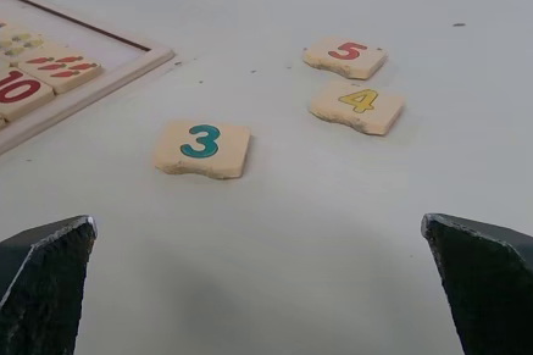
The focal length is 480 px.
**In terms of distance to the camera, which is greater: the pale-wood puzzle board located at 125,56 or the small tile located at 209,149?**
It's the pale-wood puzzle board.

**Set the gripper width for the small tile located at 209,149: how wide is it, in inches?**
My estimate is 1.4in.

